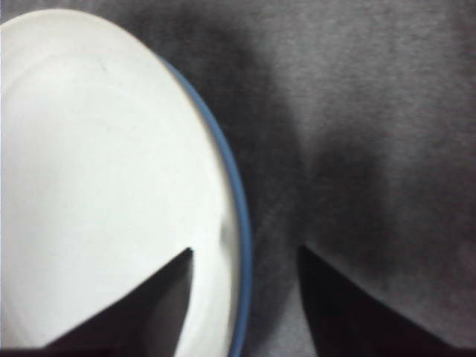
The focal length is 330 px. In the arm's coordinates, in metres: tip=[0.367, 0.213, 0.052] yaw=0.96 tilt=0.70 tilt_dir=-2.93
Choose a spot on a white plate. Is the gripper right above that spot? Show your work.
White plate: pixel (120, 178)
Spot straight below the gripper: (246, 258)
Gap right in the picture ≈ -0.070 m
Gap up in the picture ≈ 0.030 m
Picture right, in the arm's axes = (cos(yaw), sin(yaw)) = (cos(0.96), sin(0.96)) = (0.574, 0.819)
Picture up, in the arm's axes = (-sin(yaw), cos(yaw)) = (-0.819, 0.574)
Move = gap right × picture right + gap up × picture up = -0.070 × (0.574, 0.819) + 0.030 × (-0.819, 0.574) = (-0.065, -0.040) m
Goal = tip + move = (0.367, 0.213) + (-0.065, -0.040) = (0.302, 0.173) m
Length of the move = √((-0.065)² + (-0.040)²) = 0.076 m
Lined up (within 0.02 m)? 0.076 ≥ 0.02, so no
